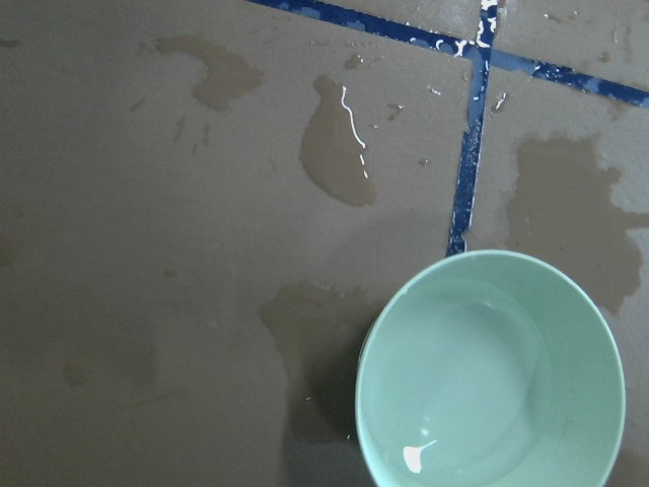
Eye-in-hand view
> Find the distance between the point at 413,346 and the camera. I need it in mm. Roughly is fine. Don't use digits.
Two hundred thirty-one millimetres.
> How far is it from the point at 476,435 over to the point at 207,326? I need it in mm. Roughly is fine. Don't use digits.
One hundred forty-two millimetres.
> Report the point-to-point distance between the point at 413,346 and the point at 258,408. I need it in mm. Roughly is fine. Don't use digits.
Eighty millimetres.
